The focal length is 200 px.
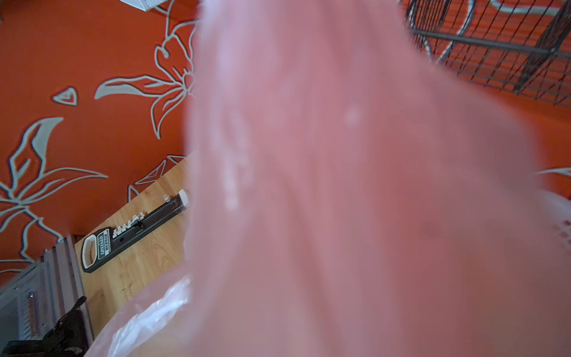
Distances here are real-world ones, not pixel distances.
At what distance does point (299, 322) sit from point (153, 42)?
0.623 metres

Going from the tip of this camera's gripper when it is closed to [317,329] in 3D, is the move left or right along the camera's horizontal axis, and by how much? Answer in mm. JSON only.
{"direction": "right", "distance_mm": 26}

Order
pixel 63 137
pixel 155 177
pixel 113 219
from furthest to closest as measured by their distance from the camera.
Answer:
pixel 155 177, pixel 113 219, pixel 63 137

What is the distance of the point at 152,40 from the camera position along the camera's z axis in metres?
0.479

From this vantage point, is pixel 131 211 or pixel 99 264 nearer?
pixel 99 264

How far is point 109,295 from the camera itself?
0.432 metres

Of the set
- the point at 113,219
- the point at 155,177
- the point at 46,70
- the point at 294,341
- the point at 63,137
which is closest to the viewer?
the point at 294,341

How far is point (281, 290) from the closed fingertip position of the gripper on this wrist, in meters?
0.070

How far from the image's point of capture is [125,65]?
0.465 m

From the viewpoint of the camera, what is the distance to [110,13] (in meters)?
0.410

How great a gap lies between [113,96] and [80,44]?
0.102 metres

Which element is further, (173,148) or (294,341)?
(173,148)

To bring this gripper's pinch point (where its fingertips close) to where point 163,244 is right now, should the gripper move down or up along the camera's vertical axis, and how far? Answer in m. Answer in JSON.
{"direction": "down", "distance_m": 0.107}

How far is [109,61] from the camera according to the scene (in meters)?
0.443

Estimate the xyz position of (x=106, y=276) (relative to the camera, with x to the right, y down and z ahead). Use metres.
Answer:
(-0.396, 0.219, 0.458)

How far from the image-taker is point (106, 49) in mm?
431

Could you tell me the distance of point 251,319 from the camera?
149 mm

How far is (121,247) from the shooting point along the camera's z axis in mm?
481

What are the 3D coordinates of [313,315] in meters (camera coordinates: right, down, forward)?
(0.025, 0.097, 0.146)

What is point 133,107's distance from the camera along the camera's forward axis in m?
0.515

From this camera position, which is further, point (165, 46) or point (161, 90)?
point (161, 90)

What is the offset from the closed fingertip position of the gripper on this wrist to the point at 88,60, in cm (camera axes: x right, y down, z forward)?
(-40.3, -27.4, 32.5)

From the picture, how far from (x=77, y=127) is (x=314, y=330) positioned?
0.614m

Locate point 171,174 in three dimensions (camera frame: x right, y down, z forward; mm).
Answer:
(-324, 2, 600)

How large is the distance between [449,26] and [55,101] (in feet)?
2.401

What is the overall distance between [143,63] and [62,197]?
1.210 ft
